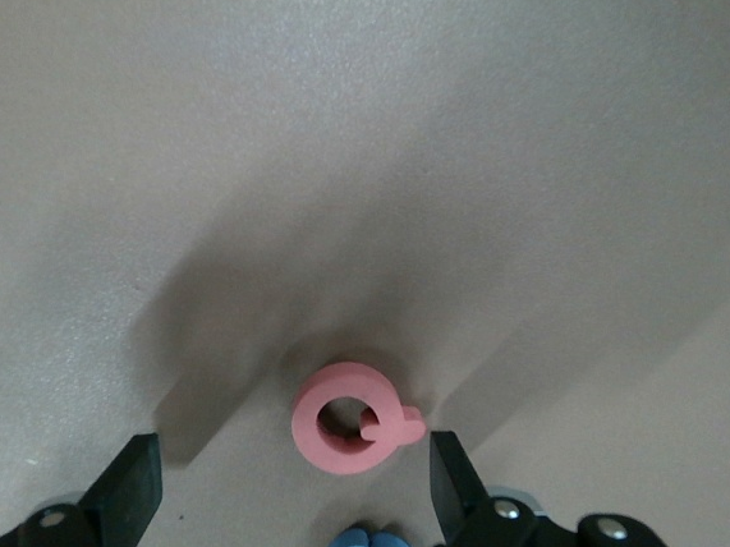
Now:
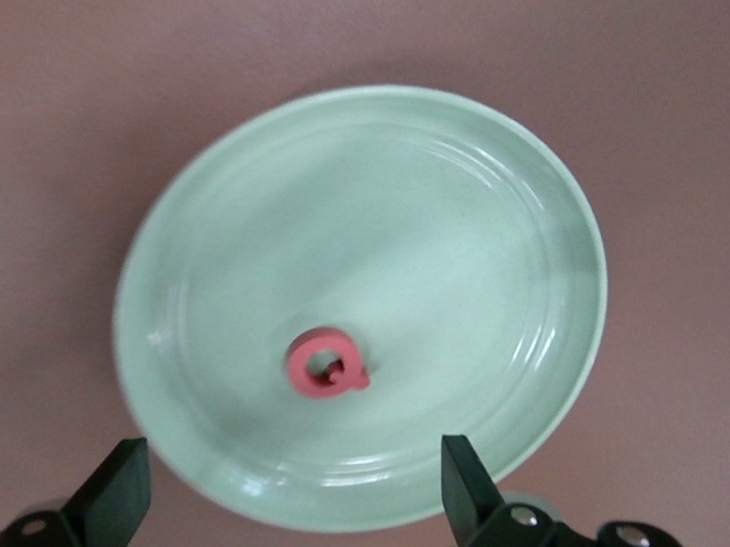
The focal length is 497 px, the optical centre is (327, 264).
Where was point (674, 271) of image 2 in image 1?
out of view
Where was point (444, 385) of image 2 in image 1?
out of view
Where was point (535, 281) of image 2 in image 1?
out of view
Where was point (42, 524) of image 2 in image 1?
on the gripper
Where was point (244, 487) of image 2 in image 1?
out of view
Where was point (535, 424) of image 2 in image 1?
out of view
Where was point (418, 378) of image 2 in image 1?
out of view
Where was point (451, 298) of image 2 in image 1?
out of view
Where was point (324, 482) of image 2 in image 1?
out of view
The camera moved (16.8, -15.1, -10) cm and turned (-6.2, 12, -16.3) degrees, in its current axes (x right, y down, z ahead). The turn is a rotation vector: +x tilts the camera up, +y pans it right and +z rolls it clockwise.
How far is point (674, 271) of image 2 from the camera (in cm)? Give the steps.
Same point in image 1: out of view, so can't triangulate
Estimated depth ≈ 23.4 cm
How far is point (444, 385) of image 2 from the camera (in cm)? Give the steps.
Same point in image 1: out of view, so can't triangulate
Estimated depth ≈ 23.6 cm
